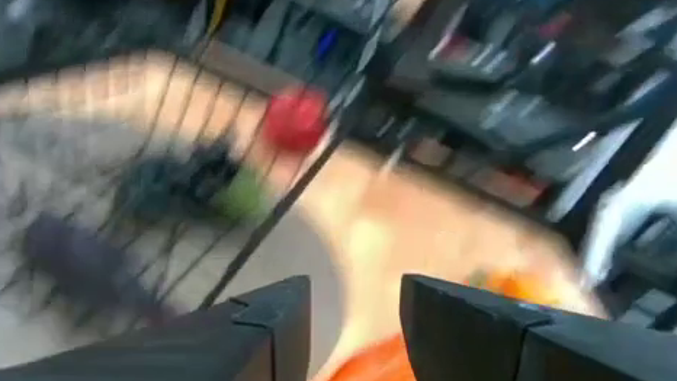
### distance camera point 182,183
It's about 44.2 centimeters away.

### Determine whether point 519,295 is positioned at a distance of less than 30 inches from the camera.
Yep

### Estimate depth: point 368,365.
Somewhere near 34.3 centimeters.

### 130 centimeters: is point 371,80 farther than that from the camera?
Nope

